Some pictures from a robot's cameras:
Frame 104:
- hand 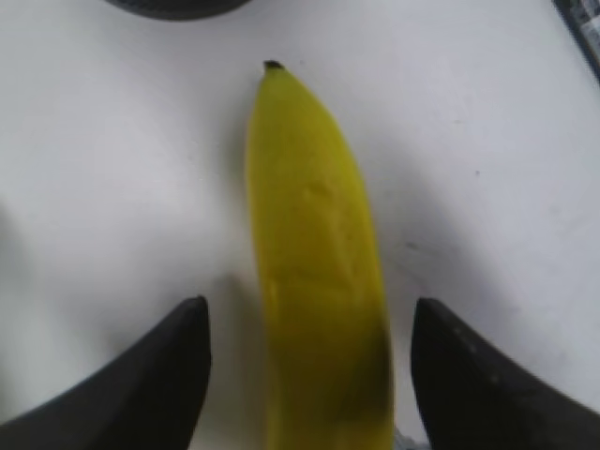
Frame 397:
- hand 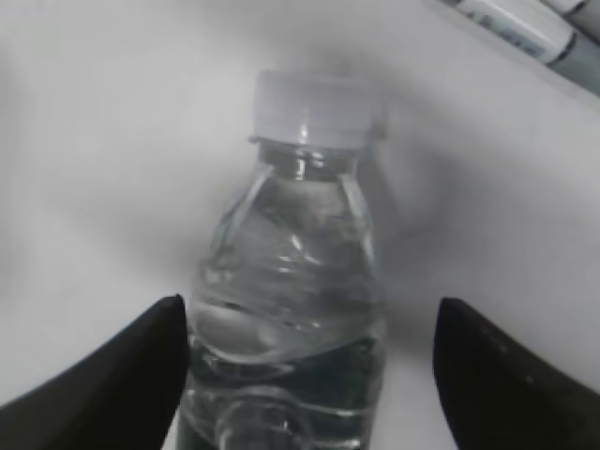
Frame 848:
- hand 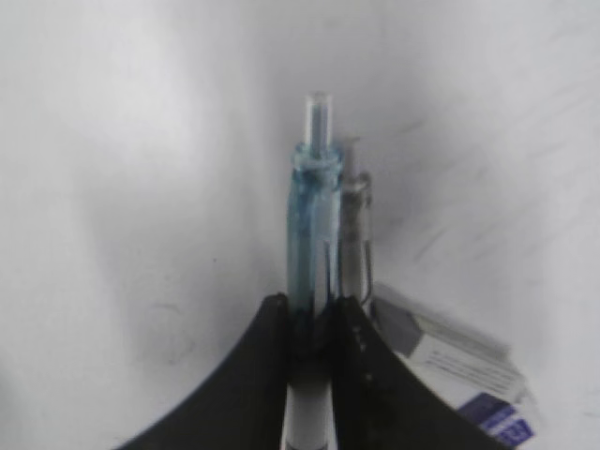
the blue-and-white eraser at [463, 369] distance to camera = 153 mm.
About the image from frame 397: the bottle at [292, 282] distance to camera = 139 mm.
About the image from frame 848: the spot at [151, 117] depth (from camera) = 128 mm.
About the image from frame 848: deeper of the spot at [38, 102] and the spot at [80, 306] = The spot at [80, 306].
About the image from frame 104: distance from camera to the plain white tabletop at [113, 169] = 134 mm.
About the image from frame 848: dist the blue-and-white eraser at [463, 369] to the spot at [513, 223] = 51 mm.
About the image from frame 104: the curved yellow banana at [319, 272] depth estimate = 109 mm.
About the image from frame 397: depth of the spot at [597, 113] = 147 mm.
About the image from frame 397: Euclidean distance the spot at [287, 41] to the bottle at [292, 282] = 74 mm.
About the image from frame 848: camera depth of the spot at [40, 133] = 127 mm.
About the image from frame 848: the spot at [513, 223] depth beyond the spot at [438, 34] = 23 mm.
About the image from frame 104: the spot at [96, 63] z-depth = 131 mm.
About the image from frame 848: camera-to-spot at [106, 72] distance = 123 mm.
